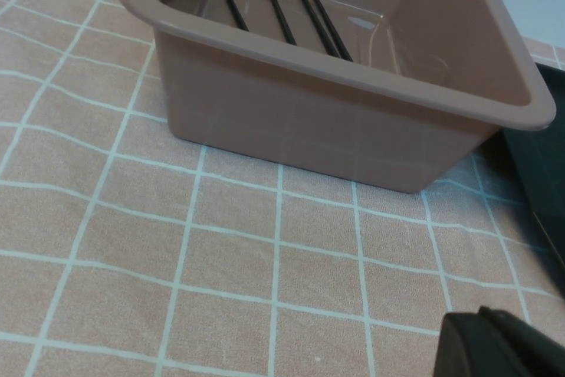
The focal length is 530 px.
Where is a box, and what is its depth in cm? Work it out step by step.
Location: (315, 112)
Edges: (165, 96), (551, 96)
Apparent size = 551 - 165 = 386 px
Real size ~ 20.5 cm
Depth = focal length * real size / apparent size = 530 * 20.5 / 386 = 28.1 cm
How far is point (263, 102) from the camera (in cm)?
27.2
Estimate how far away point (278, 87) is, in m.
0.261
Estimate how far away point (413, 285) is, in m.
0.284
